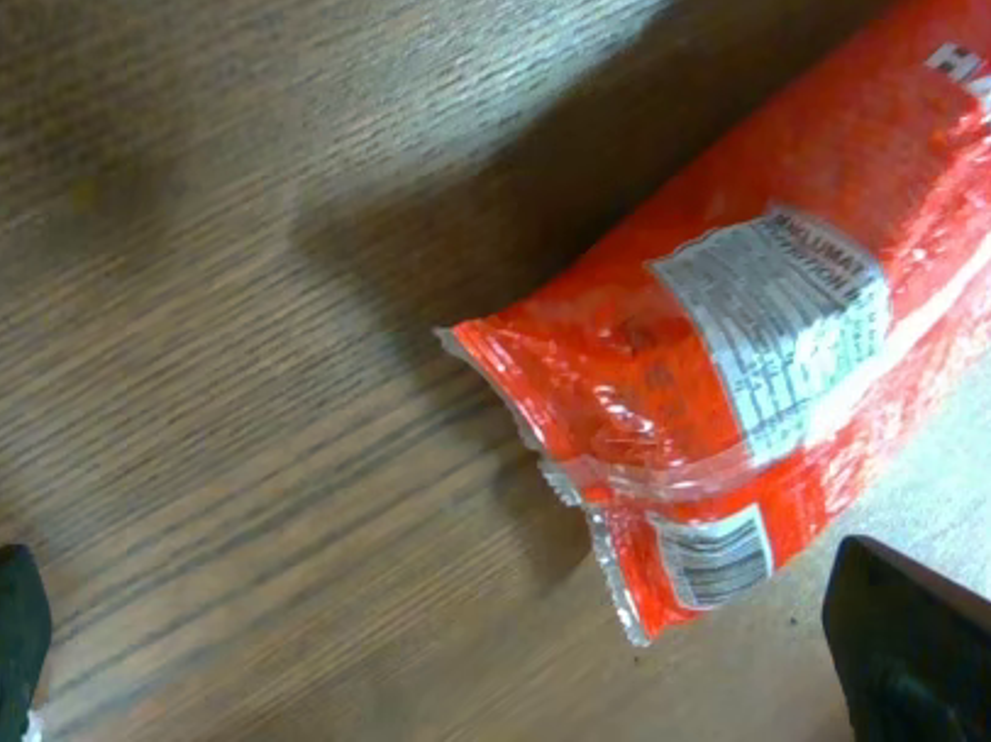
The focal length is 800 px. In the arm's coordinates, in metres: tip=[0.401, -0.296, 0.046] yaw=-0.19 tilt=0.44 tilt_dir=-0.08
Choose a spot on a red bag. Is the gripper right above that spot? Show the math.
Red bag: pixel (718, 372)
Going straight down, the gripper lands at: (306, 384)
Gap right in the picture ~ 0.055 m
Gap up in the picture ~ 0.011 m
Picture right, in the arm's axes = (cos(yaw), sin(yaw)) = (cos(-0.19), sin(-0.19)) = (0.982, -0.189)
Picture up, in the arm's axes = (-sin(yaw), cos(yaw)) = (0.189, 0.982)
Move = gap right * picture right + gap up * picture up = 0.055 * (0.982, -0.189) + 0.011 * (0.189, 0.982) = (0.056, 0.000) m
New position = tip + move = (0.401, -0.296) + (0.056, 0.000) = (0.457, -0.296) m
Distance to move = sqrt(0.056**2 + 0.000**2) = 0.056 m
Lined up (within 0.02 m)? 0.056 >= 0.02, so no
